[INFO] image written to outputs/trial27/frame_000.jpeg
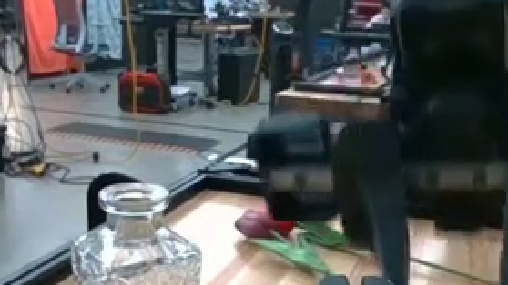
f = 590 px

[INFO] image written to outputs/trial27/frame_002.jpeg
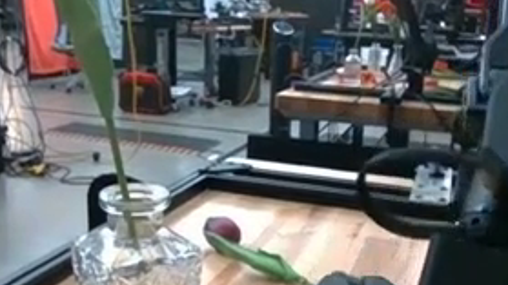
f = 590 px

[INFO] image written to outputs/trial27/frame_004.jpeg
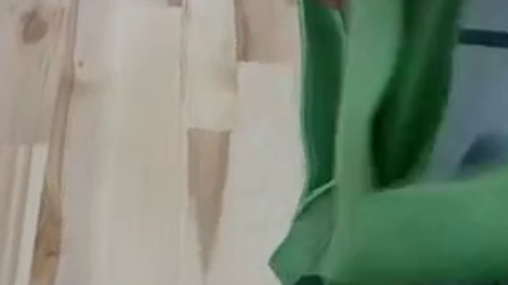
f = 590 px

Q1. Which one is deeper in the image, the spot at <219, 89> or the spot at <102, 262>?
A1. I think the spot at <219, 89>.

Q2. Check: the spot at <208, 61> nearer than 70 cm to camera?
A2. Yes

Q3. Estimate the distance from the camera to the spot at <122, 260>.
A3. About 38.6 cm.

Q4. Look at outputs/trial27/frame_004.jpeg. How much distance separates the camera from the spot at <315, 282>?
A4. Approximately 9.7 cm.

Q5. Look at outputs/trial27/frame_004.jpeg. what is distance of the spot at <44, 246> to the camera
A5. It's roughly 38.4 cm from the lens.

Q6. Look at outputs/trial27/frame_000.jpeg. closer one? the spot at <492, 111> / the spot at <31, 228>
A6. The spot at <492, 111>, I think.

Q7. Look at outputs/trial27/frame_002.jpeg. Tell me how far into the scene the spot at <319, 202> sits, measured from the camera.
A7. Estimated at 78.8 cm.

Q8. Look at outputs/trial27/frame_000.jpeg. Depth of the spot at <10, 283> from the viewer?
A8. 51.2 cm.

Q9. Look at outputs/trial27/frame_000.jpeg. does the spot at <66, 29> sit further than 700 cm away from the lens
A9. No

